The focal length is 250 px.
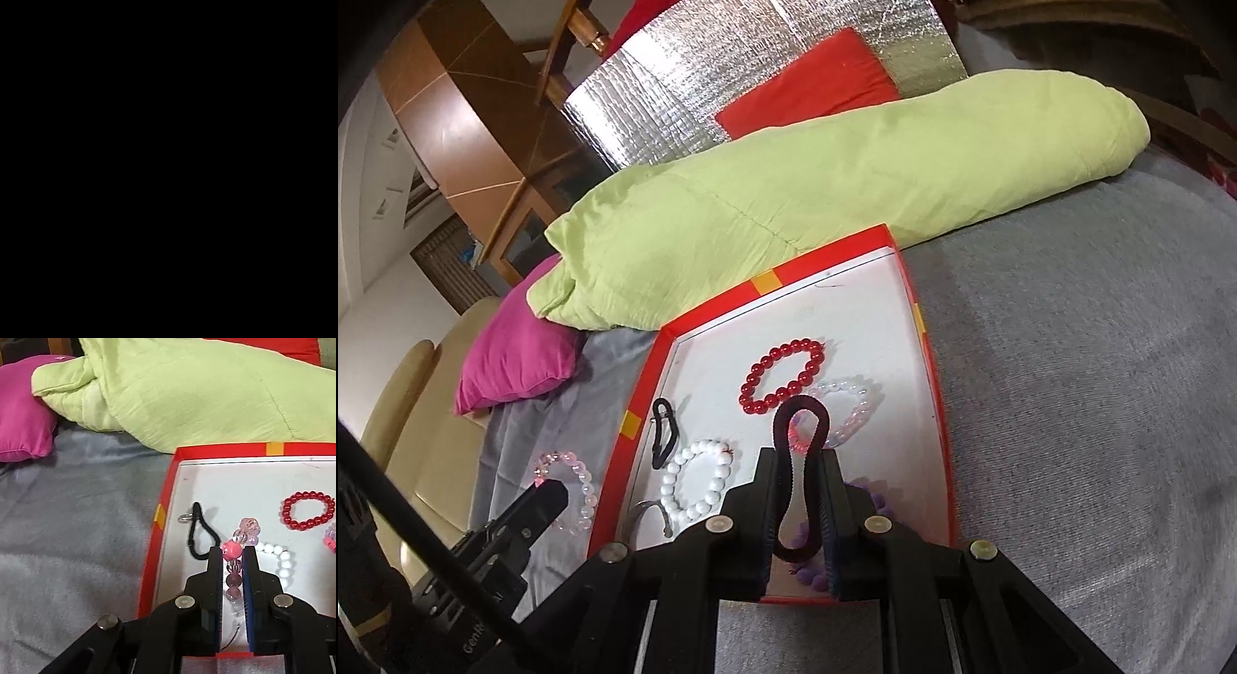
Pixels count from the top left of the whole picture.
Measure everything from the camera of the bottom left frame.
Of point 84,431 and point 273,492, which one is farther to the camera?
point 84,431

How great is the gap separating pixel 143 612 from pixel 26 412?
0.42 meters

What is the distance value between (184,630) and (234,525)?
0.19m

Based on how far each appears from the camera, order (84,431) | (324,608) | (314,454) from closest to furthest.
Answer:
(324,608), (314,454), (84,431)

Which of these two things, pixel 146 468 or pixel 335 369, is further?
pixel 335 369

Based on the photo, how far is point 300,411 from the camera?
1.011ft

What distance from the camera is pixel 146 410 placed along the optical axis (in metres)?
0.34

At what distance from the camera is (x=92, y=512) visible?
0.33 m

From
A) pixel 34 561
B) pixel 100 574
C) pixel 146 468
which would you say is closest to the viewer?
pixel 100 574

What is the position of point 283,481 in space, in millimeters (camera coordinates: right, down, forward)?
(144, -30, 289)

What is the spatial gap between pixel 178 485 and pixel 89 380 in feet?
0.81

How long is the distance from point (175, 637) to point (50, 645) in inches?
7.81

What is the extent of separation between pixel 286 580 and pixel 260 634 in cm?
14.6

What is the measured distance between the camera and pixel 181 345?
0.35 m

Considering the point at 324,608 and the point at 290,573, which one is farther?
the point at 290,573

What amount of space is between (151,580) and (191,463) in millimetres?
191

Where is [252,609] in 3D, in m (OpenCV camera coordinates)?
(0.027, 0.036, 0.076)

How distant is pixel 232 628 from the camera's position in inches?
7.05

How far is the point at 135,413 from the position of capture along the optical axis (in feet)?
1.14

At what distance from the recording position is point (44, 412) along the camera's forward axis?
42.3 cm

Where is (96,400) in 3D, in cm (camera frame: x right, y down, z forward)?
(-12.4, -16.7, 37.0)

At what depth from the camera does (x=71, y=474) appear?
0.43 metres

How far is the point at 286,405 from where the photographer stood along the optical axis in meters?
0.31
